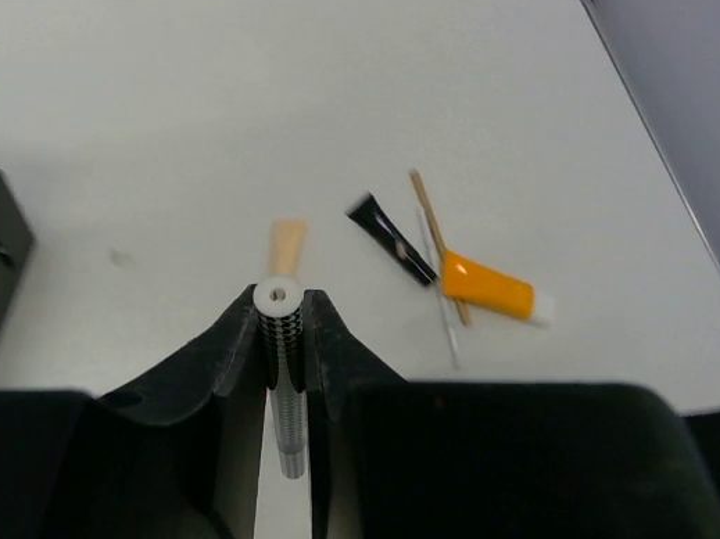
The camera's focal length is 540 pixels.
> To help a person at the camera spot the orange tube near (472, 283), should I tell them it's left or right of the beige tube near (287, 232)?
right
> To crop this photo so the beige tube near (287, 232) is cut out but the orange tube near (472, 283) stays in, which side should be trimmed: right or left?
left
